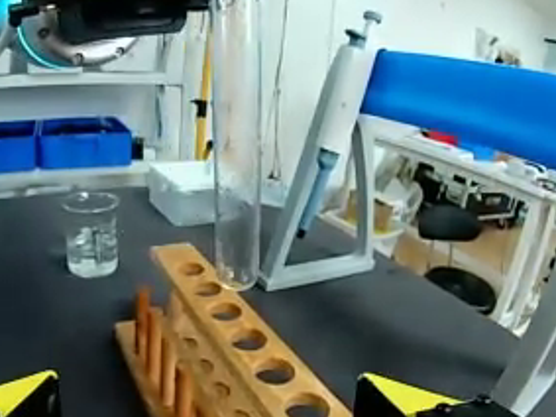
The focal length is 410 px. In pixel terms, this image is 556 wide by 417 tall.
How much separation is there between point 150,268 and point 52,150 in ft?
4.49

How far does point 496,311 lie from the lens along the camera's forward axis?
167.8cm

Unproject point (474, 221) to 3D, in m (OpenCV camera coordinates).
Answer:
(0.814, 0.041, 1.572)

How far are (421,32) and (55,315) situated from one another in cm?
375.6

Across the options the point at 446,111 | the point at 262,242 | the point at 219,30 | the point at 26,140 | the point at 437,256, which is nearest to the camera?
the point at 219,30

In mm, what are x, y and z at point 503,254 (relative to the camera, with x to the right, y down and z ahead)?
(1776, 324, 2874)

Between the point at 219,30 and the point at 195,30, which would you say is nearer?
the point at 219,30

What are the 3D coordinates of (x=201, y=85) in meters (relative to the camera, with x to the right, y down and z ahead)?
(-0.326, -0.547, 1.760)

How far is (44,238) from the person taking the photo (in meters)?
0.49

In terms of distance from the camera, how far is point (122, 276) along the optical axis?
438 millimetres

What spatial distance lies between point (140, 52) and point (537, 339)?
1.79 meters

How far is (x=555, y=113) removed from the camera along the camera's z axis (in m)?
0.24

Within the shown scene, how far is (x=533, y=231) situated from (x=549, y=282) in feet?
5.42

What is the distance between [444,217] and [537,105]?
1.38 meters

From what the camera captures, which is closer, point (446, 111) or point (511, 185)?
point (446, 111)

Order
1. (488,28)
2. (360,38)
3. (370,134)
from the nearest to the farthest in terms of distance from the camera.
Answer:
(360,38), (370,134), (488,28)

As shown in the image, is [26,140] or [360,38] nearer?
[360,38]

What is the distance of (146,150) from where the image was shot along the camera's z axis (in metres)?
1.98

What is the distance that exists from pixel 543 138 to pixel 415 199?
9.890 ft

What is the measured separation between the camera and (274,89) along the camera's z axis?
8.851 ft

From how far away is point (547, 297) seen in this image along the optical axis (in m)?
0.22

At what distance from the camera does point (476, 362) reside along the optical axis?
0.36 metres

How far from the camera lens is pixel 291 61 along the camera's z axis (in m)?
2.74
